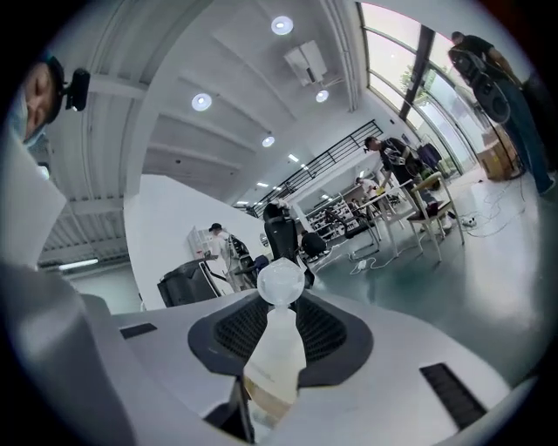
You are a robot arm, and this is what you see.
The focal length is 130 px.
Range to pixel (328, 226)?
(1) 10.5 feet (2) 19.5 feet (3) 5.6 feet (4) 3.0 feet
2
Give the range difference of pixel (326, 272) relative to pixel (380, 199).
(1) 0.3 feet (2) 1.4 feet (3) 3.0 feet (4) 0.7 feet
3
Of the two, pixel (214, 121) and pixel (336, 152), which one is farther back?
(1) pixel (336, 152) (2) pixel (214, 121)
1
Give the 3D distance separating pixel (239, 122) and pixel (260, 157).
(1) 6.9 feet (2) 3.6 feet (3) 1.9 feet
1
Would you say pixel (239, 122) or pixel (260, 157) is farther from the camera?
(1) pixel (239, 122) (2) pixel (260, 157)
2
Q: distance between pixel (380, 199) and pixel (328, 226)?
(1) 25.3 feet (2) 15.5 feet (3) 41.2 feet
2
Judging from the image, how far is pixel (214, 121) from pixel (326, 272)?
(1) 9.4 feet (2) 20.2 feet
2
